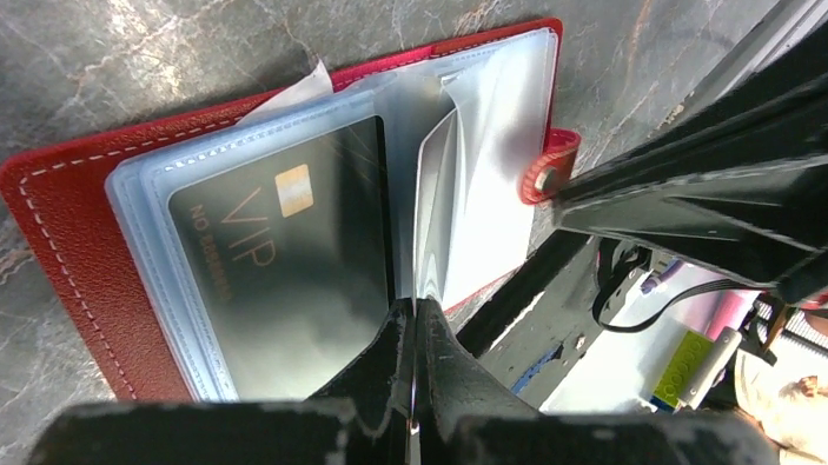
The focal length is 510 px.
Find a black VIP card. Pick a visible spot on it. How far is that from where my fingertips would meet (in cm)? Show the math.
Where the fingertips would meet: at (415, 310), depth ≈ 14.9 cm
Black VIP card: at (280, 220), depth ≈ 12.6 cm
Forward = object depth − fingertip depth = 12.6 − 14.9 = -2.3 cm
Right of the fingertips ≈ -3.3 cm
Down from the fingertips ≈ -2.5 cm
Distance = √(forward² + right² + down²) = √((-2.3)² + (-3.3)² + (-2.5)²) = 4.7 cm
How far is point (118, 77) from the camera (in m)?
0.092
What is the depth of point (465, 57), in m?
0.145
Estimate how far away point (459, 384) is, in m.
0.085
